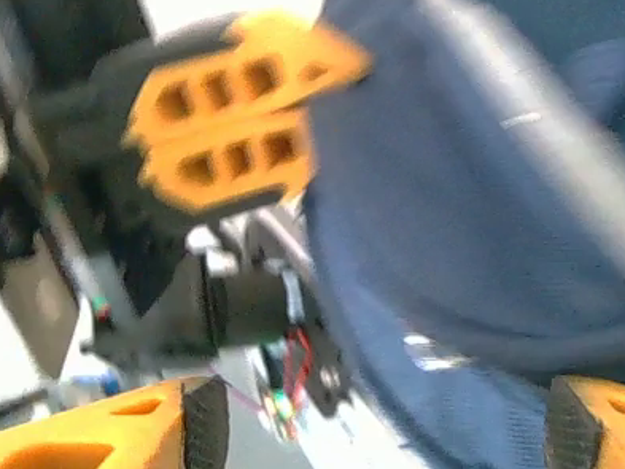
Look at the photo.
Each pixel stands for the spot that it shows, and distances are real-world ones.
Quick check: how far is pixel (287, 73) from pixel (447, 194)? roughly 5.8 centimeters
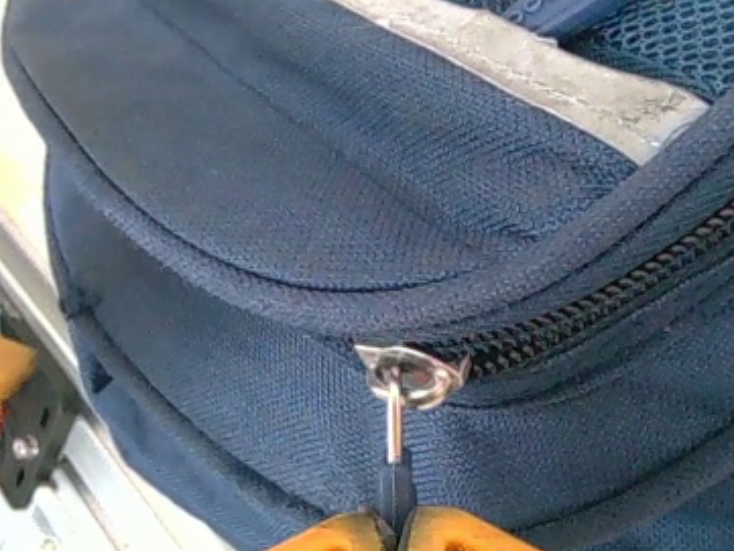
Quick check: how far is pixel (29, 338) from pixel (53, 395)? roughly 5.2 centimeters
